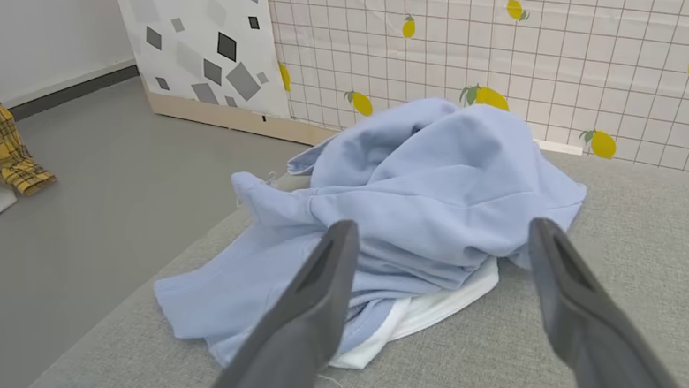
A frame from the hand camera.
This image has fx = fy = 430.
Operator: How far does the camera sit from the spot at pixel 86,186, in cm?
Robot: Approximately 126.8 centimeters.
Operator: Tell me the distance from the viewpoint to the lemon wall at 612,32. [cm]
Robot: Somewhere near 75.3 centimeters.
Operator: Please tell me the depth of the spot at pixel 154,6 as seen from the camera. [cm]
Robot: Approximately 130.6 centimeters.
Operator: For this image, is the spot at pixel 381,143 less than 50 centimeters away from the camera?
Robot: Yep.
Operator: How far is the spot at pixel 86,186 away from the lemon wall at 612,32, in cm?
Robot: They're about 133.1 centimeters apart.
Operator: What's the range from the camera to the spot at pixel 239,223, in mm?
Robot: Depth: 408 millimeters.
